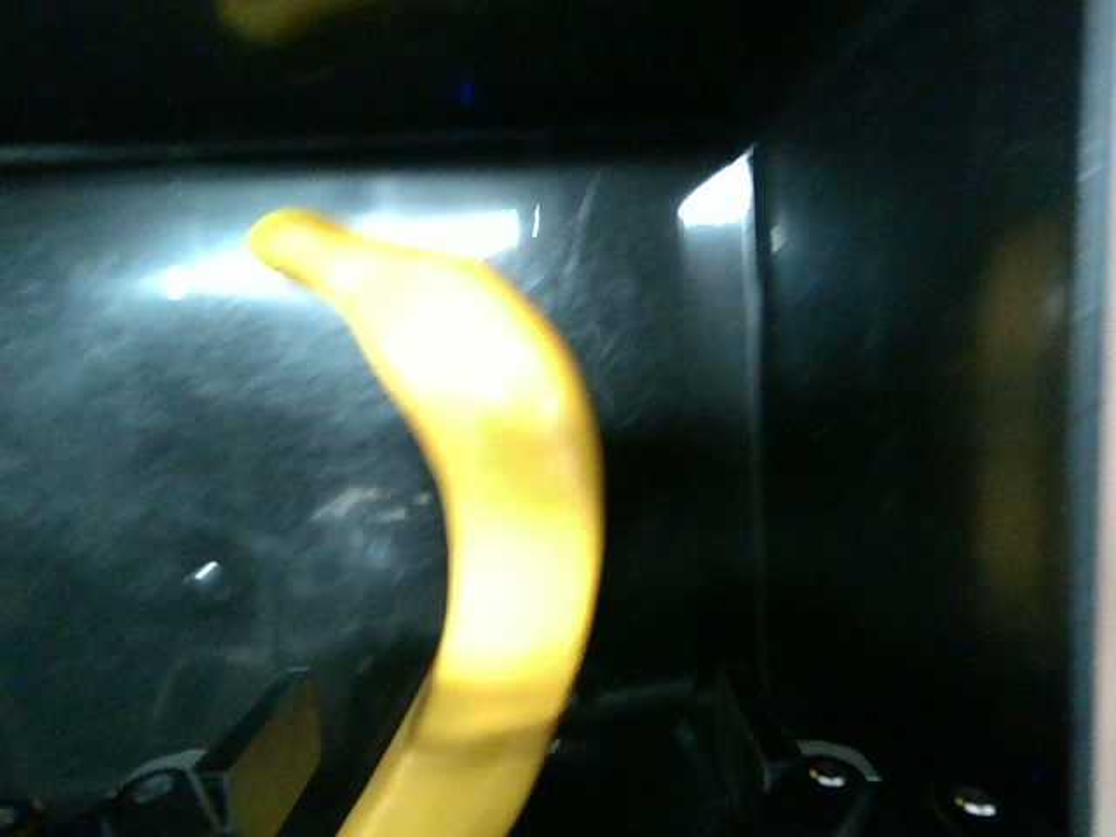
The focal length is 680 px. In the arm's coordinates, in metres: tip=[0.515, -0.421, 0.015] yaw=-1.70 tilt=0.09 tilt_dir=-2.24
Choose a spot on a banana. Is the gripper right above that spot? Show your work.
Banana: at (482, 379)
Spot straight below the gripper: (521, 681)
Gap right in the image ≈ -0.006 m
Gap up in the image ≈ 0.075 m
Image right, in the arm's axes = (cos(yaw), sin(yaw)) = (cos(-1.70), sin(-1.70)) = (-0.129, -0.992)
Image up, in the arm's axes = (-sin(yaw), cos(yaw)) = (0.992, -0.129)
Move = gap right * image right + gap up * image up = -0.006 * (-0.129, -0.992) + 0.075 * (0.992, -0.129) = (0.075, -0.004) m
Target = tip + move = (0.515, -0.421) + (0.075, -0.004) = (0.590, -0.425) m
Length of the move = sqrt(0.075^2 + (-0.004)^2) = 0.075 m
Lined up (within 0.02 m)? 0.075 >= 0.02, so no
